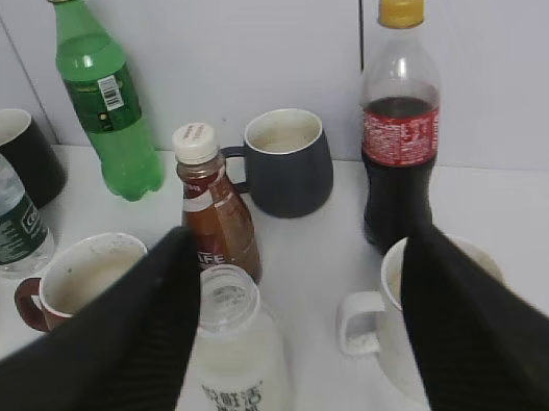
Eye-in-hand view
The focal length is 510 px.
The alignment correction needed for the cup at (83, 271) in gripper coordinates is 166 millimetres to the left and 171 millimetres down.
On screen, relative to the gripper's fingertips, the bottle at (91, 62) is higher.
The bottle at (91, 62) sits 401 millimetres from the gripper's fingertips.
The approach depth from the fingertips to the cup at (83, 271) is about 233 millimetres.
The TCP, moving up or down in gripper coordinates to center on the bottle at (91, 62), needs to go 38 millimetres down.
